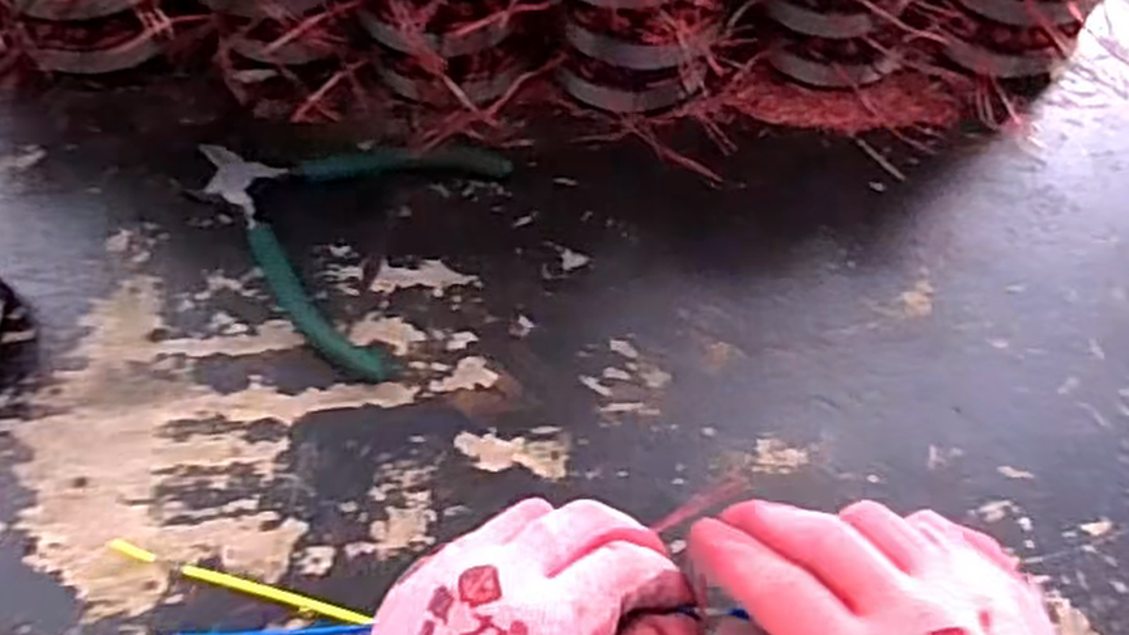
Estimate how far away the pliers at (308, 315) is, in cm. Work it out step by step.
Edge pixels: (206, 161), (511, 163)
Actual span across the view ~ 14.4 cm
Span in the image = sqrt((511 - 206)**2 + (163 - 161)**2) = 305 px
Focal length ~ 960 px
Depth = focal length * actual span / span in the image = 960 * 14.4 / 305 = 45.3 cm
